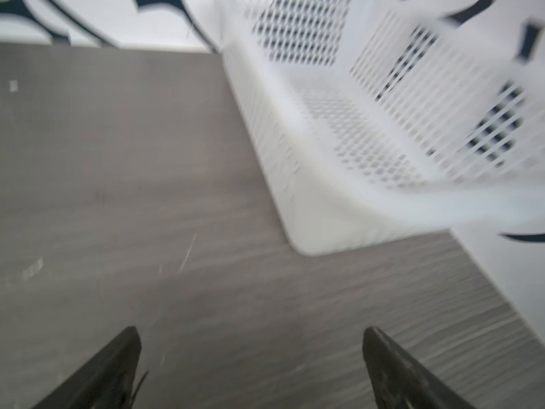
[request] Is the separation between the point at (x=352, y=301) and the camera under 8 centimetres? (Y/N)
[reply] N
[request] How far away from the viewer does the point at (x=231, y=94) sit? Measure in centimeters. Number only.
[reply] 29.0
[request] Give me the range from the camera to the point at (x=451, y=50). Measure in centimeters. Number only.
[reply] 26.5
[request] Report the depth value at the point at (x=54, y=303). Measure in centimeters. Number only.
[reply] 12.1
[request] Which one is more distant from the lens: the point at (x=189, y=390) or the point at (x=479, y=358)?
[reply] point at (x=479, y=358)
